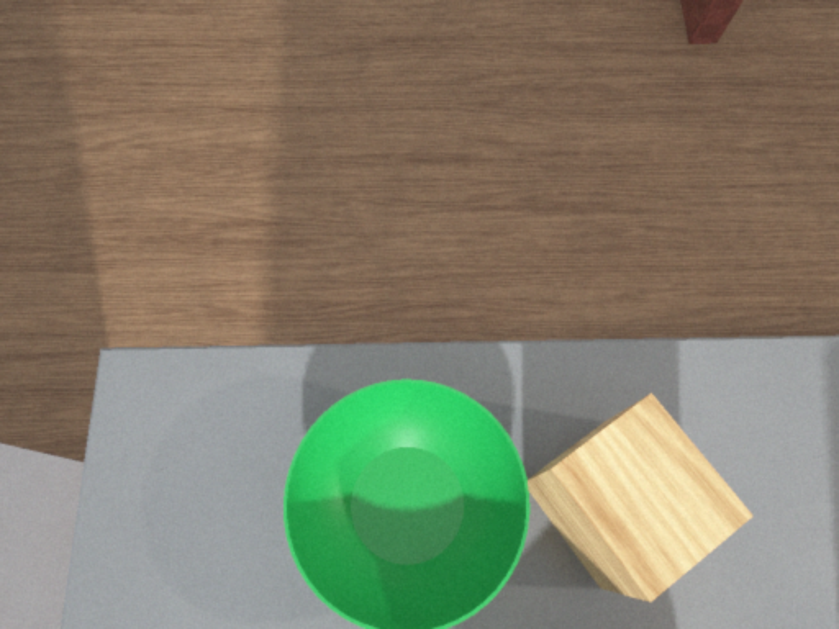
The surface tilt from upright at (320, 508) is 42°.
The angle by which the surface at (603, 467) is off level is 0°.
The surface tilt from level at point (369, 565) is 40°.
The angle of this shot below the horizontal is 71°.
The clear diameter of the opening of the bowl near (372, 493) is 10.8 centimeters.
